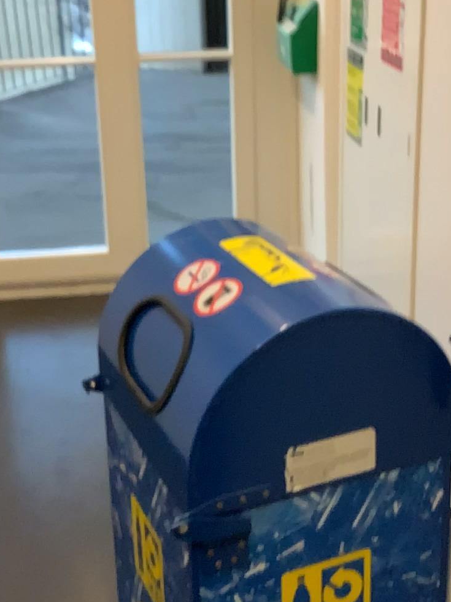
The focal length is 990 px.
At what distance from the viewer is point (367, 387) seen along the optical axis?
1211mm

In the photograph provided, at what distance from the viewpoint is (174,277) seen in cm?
134

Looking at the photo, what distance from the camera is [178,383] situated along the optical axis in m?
1.18

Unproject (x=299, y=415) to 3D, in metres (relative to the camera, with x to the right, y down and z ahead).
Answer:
(0.09, 0.13, 1.19)

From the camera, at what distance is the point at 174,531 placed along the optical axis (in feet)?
4.03

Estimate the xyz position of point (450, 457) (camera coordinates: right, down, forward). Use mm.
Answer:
(293, 202, 1313)

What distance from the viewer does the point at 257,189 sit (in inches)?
156

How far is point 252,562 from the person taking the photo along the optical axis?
4.07ft

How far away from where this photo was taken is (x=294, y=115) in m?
3.76

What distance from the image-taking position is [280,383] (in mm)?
1158

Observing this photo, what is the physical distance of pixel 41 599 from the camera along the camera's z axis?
92.3 inches

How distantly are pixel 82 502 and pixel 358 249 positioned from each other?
3.90 feet

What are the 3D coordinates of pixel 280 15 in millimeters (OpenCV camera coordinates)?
(210, -1085, 3679)
